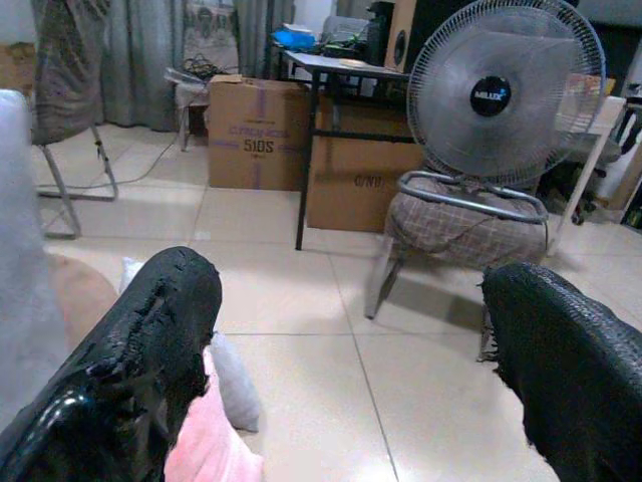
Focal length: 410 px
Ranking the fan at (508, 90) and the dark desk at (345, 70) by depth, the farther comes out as the dark desk.
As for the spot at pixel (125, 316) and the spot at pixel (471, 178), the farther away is the spot at pixel (471, 178).
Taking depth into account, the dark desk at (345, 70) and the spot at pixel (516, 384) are 1.32 metres apart.
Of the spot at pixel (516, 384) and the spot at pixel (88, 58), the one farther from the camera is the spot at pixel (88, 58).
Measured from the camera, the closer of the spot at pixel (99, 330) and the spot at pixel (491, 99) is the spot at pixel (99, 330).
